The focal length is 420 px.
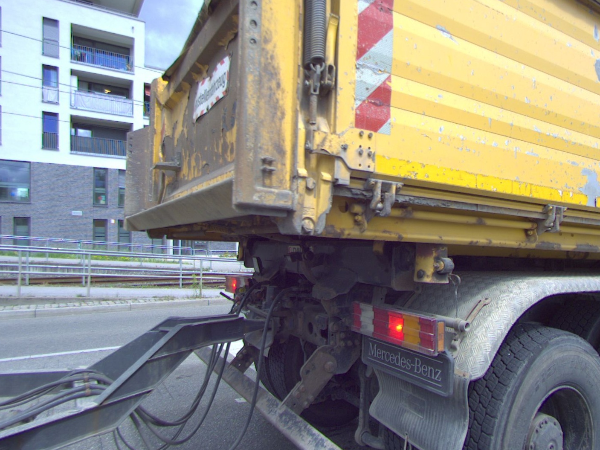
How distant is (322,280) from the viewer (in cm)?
218

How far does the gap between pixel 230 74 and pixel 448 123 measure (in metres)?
0.71

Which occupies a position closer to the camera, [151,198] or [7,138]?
[151,198]

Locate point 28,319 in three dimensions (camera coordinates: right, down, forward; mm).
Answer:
(-4901, 1640, 7671)

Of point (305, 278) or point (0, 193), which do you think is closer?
point (305, 278)

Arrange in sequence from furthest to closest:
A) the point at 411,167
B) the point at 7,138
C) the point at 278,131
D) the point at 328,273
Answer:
the point at 7,138 → the point at 328,273 → the point at 411,167 → the point at 278,131

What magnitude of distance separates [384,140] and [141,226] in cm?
183

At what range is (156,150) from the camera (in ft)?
10.7

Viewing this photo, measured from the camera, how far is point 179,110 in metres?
2.81

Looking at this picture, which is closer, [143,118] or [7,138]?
[143,118]

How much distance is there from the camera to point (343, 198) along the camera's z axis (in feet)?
4.04

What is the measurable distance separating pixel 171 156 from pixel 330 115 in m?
1.75

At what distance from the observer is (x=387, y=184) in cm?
151

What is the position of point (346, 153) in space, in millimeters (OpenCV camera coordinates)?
(163, -239, 1463)

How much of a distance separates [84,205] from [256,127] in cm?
3063

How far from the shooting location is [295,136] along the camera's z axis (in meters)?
1.20

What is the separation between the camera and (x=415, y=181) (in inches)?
61.2

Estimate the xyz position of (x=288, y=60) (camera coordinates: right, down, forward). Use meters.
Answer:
(-0.03, -0.42, 1.13)

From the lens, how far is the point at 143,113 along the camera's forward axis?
3.37 meters

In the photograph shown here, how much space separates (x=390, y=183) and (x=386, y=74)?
41 cm

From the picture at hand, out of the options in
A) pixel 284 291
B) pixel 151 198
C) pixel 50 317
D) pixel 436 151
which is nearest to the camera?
pixel 436 151

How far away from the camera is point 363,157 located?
1.50 m

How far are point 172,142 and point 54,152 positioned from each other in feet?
96.0
